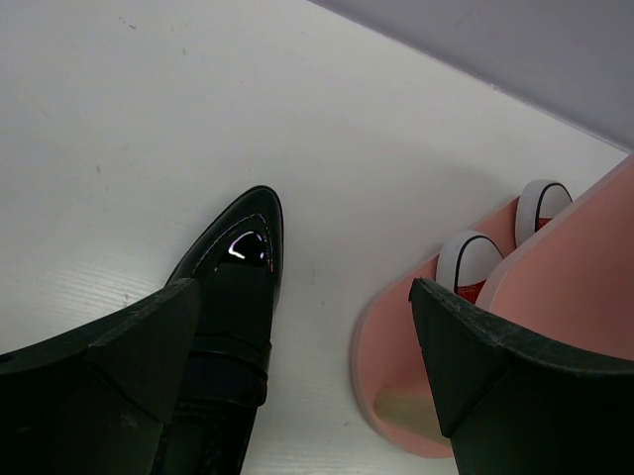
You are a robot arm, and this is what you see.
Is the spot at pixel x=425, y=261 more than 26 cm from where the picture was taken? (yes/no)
Yes.
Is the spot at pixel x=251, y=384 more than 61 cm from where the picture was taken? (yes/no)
No.
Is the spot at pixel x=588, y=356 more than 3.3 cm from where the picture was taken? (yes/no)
Yes.
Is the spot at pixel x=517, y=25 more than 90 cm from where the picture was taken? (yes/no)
No.
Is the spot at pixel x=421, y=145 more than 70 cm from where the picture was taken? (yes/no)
No.
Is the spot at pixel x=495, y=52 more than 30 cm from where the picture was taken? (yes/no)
Yes.
